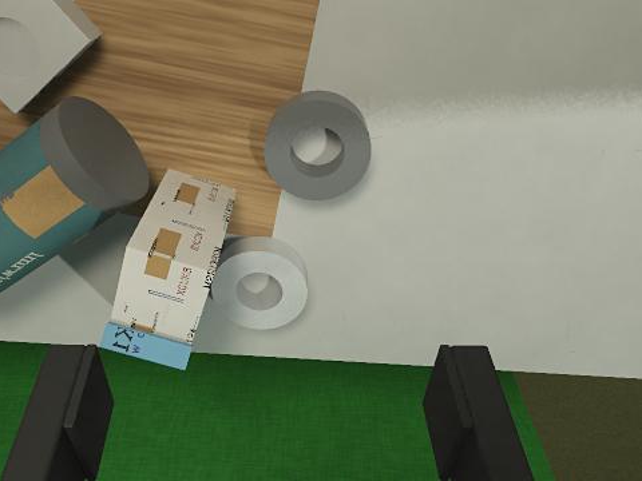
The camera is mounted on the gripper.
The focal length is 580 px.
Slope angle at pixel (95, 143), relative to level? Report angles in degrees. 90 degrees
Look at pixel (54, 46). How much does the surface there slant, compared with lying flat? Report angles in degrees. 0 degrees
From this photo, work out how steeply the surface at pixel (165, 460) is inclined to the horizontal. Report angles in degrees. 90 degrees
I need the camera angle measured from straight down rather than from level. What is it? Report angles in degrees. 31 degrees
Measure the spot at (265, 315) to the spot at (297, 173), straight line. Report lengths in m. 0.11 m
